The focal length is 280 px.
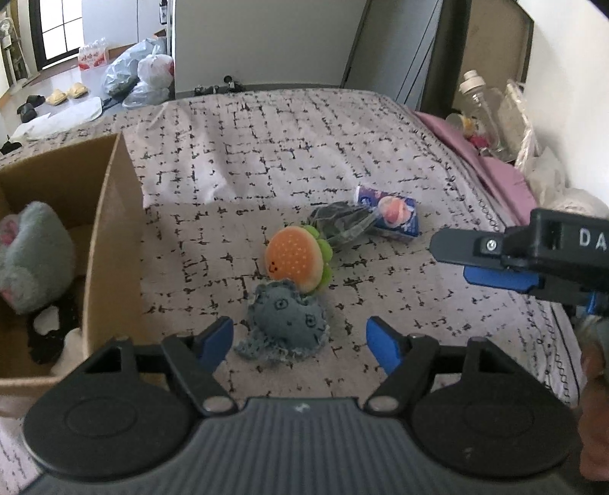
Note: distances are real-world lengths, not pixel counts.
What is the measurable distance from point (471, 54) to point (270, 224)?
63.8 cm

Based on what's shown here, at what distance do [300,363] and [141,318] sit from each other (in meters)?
0.119

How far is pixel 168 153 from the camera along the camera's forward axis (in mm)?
316

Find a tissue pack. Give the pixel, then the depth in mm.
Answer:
(392, 213), 290 mm

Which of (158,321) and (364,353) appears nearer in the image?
(158,321)

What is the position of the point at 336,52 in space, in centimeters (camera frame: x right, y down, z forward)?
(19.0, -108.5, 123.6)

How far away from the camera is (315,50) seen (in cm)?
119.9

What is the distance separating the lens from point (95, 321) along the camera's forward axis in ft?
0.329

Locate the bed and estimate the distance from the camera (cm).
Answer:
(267, 152), 34.3 cm

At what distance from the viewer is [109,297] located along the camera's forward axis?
12.4 cm

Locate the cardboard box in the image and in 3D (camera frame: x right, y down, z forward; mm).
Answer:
(110, 236), at (-115, -11, 143)

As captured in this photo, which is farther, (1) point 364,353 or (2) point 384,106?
(2) point 384,106

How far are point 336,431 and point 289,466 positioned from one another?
0.53 inches

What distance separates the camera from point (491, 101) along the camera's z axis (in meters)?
0.483

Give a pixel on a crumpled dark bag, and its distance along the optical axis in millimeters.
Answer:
(339, 225), 239 millimeters

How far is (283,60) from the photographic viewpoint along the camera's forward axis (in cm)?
119.5

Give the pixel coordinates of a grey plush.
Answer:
(34, 259)

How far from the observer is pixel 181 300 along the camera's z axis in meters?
0.213

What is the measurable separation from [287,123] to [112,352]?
37.5 centimetres

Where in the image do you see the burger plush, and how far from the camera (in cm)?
[295, 259], 22.4 cm

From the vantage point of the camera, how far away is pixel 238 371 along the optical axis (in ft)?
0.589

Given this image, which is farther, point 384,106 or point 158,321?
point 384,106

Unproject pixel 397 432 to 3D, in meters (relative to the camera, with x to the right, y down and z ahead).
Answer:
(0.020, 0.038, 0.049)
